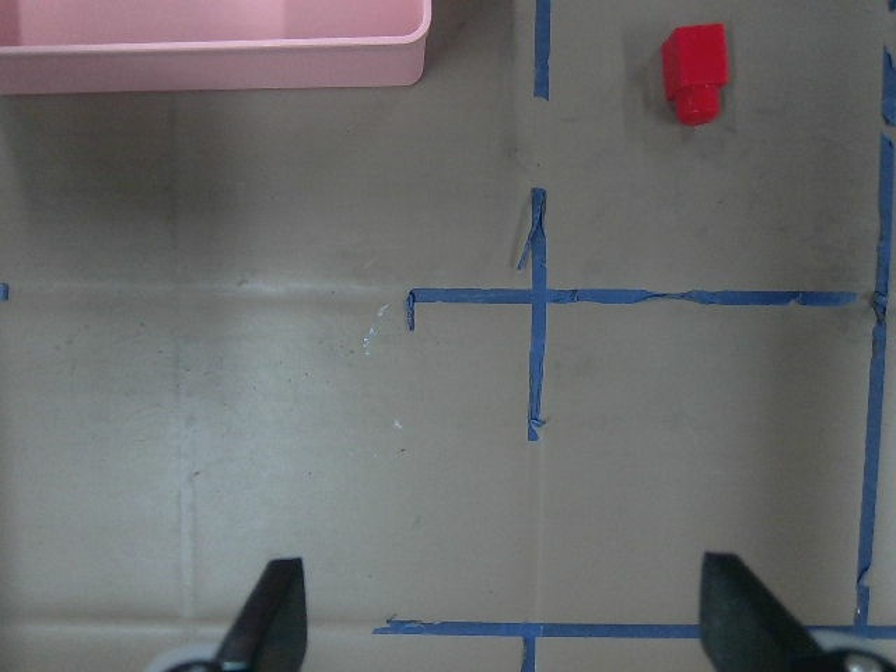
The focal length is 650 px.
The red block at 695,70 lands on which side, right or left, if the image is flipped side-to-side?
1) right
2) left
2

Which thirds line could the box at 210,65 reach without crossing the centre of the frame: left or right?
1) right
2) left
2

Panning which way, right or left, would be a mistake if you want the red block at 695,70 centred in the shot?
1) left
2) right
1

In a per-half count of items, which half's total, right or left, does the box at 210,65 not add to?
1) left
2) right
2

